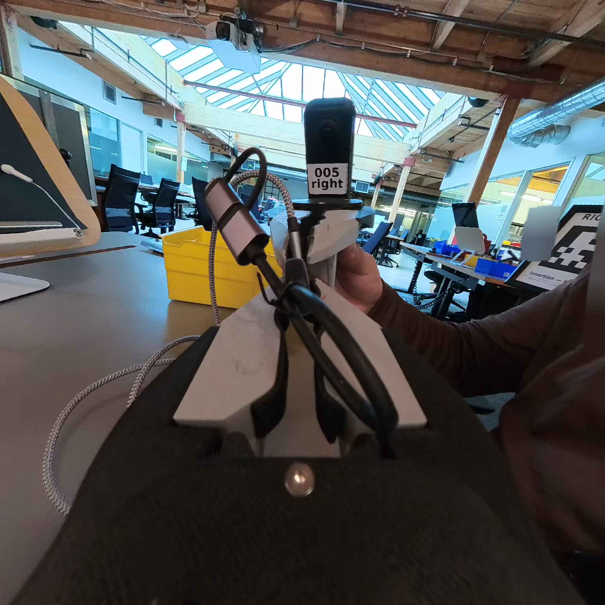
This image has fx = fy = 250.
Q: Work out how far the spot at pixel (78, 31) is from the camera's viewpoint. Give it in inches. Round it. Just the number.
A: 173
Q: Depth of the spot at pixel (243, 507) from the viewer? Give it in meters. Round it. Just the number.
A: 0.05
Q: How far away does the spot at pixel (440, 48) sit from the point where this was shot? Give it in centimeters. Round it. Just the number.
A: 331
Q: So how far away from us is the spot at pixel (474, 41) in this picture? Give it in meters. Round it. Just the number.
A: 3.20
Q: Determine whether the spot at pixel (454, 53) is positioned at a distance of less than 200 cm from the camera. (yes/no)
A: No.
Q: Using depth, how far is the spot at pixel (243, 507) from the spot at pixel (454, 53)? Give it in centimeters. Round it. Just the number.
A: 504
